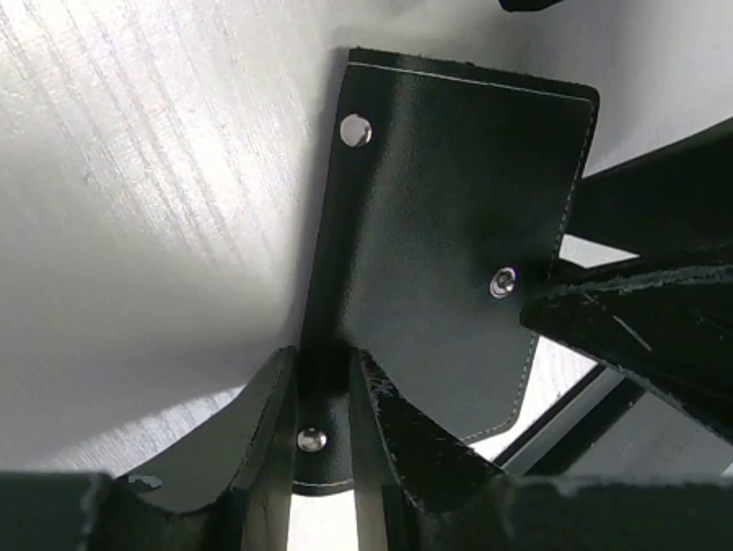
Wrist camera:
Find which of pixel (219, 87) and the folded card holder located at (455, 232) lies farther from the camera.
the folded card holder located at (455, 232)

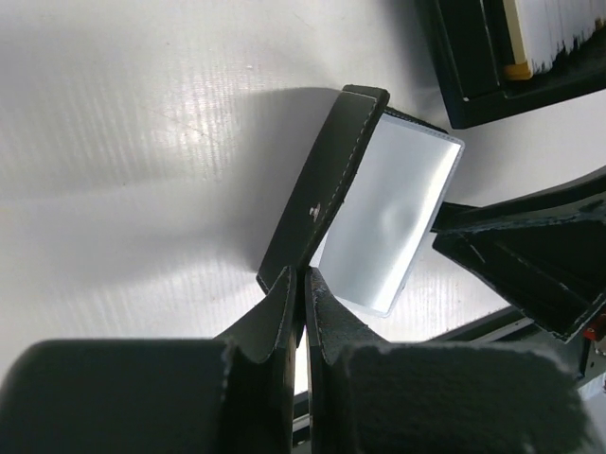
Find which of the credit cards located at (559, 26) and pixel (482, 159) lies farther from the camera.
pixel (482, 159)

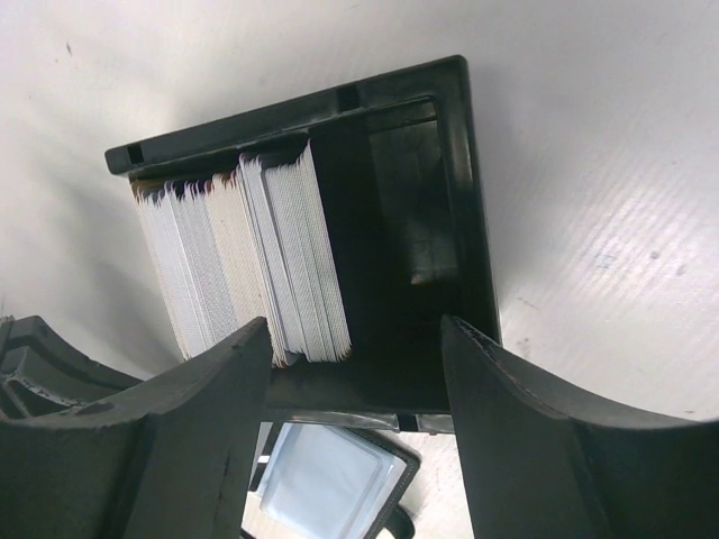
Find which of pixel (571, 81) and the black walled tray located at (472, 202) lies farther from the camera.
pixel (571, 81)

